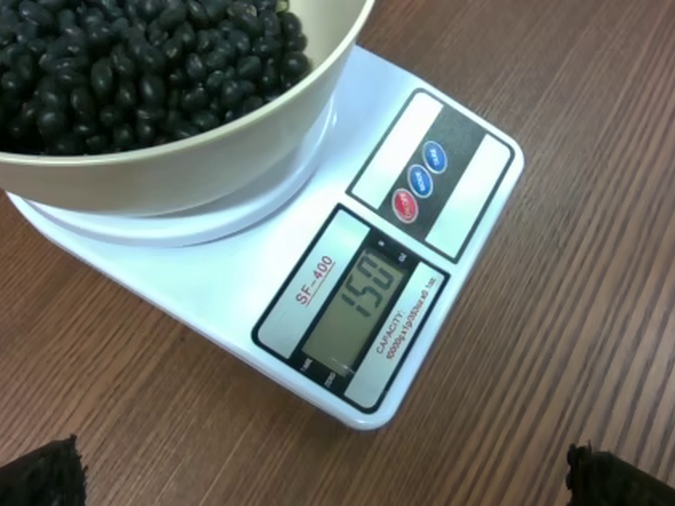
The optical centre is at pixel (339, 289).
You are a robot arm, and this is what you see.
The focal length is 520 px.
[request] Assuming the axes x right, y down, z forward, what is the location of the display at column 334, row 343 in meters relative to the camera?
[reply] (-0.002, 0.021, 0.202)
